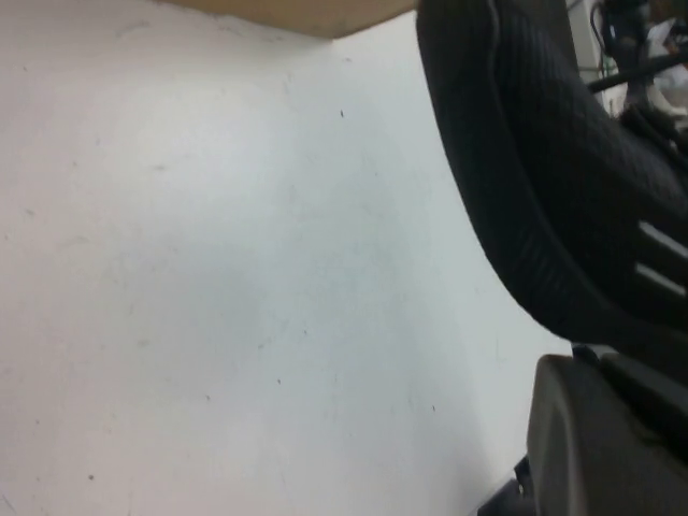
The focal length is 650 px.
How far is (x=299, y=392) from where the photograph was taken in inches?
15.18

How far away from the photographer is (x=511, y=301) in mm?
677

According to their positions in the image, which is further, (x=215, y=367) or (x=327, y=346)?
(x=327, y=346)

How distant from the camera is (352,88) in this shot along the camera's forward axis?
0.483m

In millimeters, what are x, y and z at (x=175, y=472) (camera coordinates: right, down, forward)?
(-77, 94, 307)

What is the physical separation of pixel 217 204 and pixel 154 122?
5.4 cm

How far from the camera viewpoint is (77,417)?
27.2cm

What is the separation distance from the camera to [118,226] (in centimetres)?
30.1

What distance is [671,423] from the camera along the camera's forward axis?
0.085m

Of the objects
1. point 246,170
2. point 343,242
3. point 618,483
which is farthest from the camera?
point 343,242

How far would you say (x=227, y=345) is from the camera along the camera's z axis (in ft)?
1.133

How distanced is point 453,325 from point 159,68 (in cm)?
33.1

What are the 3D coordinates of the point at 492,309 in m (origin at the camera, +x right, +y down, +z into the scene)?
(0.149, 0.036, 0.638)

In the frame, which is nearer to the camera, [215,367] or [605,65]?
[215,367]

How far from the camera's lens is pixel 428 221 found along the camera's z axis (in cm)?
55.2

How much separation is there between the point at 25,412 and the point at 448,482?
35.1 cm

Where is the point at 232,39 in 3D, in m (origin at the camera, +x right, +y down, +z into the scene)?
(-0.063, -0.137, 0.384)

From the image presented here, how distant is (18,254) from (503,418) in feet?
1.573

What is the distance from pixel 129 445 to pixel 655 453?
9.98 inches

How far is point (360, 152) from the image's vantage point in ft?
1.576

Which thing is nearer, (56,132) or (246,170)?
(56,132)

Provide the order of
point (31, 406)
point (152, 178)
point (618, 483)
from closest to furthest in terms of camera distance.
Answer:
point (618, 483), point (31, 406), point (152, 178)

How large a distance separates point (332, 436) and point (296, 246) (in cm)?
12.0
